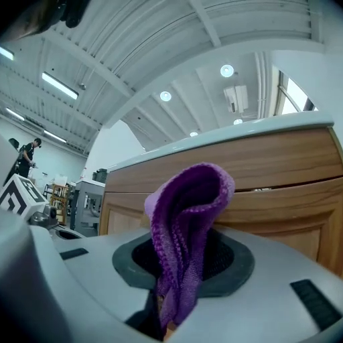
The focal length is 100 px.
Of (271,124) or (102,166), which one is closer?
(271,124)

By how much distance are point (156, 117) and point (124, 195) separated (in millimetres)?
5724

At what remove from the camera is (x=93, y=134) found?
3320 millimetres

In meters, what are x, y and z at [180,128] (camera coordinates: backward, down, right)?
(-6.049, -2.664, 0.528)

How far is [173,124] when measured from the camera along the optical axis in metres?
5.688

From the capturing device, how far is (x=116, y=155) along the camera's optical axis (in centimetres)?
351.2

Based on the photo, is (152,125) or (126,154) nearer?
(126,154)

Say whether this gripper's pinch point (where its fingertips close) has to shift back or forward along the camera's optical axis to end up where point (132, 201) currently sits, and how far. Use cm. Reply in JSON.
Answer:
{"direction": "forward", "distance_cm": 10.4}

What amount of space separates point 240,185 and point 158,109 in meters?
5.472

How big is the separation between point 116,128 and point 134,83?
206.5cm

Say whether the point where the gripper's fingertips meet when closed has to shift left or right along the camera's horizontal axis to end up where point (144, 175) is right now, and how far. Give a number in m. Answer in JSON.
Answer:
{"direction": "left", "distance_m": 0.063}

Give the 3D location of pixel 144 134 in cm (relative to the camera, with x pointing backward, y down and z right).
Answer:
(-621.9, -230.6, -170.1)

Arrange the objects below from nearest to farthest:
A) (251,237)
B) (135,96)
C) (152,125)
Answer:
(251,237) → (135,96) → (152,125)

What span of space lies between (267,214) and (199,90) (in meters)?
5.041

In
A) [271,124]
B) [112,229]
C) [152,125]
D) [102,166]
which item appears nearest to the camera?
[271,124]

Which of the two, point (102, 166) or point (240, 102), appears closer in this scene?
point (102, 166)

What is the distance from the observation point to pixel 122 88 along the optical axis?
1702 millimetres

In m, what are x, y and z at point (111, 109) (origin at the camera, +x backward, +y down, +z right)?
(-2.478, -1.731, -1.740)

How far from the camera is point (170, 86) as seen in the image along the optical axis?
11.171 feet

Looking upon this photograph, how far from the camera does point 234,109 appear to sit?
3997mm

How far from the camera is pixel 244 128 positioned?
0.112 meters

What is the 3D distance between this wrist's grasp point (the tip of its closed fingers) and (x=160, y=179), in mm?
87

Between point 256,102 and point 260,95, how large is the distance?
0.611 metres

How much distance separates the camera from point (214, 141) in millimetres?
138

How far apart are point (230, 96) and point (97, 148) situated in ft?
18.174

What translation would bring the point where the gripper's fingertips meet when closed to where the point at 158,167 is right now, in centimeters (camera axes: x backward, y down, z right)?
(-8.8, -6.3, -3.1)

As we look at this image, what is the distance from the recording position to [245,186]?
0.319 ft
